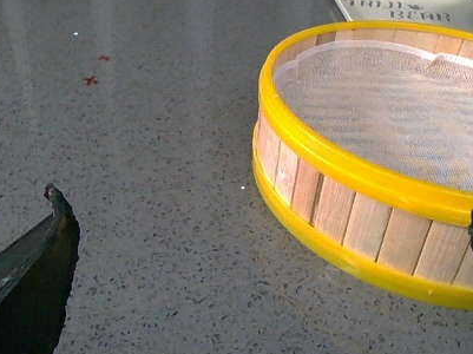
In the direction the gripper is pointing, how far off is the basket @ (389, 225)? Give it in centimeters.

8.7cm

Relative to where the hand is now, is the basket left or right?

Right

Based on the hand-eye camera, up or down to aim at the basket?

Down

